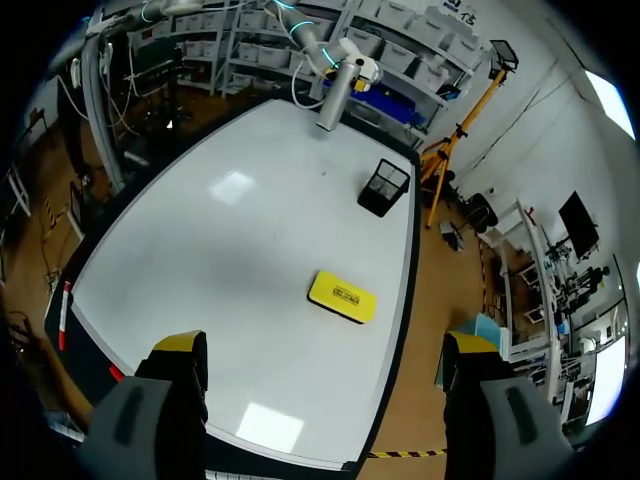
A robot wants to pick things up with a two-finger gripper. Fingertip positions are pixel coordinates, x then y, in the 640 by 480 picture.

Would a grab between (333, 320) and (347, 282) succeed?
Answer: Yes

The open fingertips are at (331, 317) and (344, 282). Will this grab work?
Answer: Yes

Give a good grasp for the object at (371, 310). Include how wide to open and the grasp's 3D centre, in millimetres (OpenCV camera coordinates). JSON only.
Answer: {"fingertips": [[330, 320], [350, 281]], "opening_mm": 80, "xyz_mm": [26, 91, 338]}

